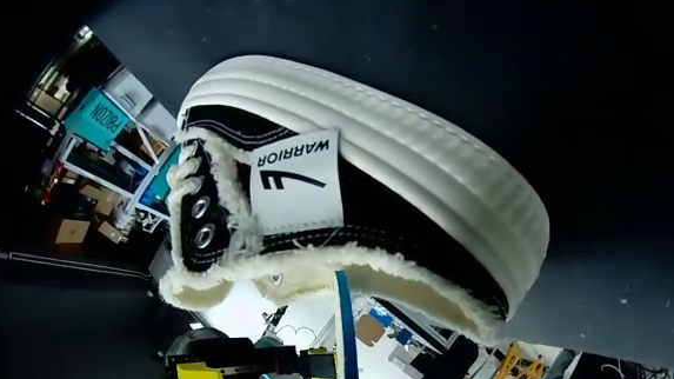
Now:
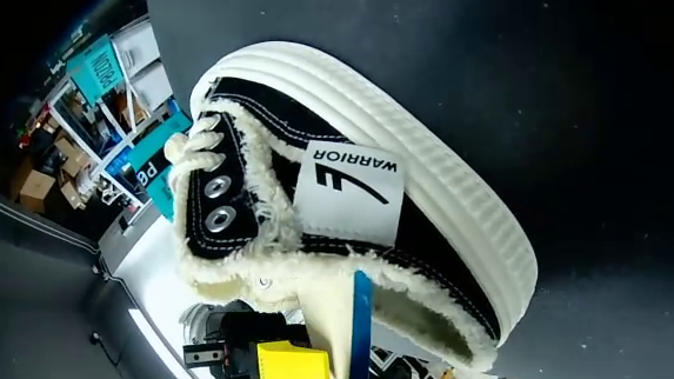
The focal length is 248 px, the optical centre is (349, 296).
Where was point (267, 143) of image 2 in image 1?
[230, 156]
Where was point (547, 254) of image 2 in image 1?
[547, 189]
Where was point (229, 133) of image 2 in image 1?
[204, 155]
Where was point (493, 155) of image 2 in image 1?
[441, 91]
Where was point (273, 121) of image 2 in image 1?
[231, 134]
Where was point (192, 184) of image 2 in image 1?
[183, 209]
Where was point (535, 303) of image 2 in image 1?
[555, 253]
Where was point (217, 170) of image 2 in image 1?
[199, 191]
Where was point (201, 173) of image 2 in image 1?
[189, 197]
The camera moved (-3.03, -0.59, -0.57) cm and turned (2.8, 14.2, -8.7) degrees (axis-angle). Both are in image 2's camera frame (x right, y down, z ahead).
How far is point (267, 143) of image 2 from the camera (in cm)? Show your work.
Same point in image 1: (230, 156)
Lens distortion: too large to triangulate
Depth ≈ 8.2 cm
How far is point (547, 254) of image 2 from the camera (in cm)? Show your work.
Same point in image 1: (547, 189)
Lens distortion: too large to triangulate
Depth ≈ 8.1 cm
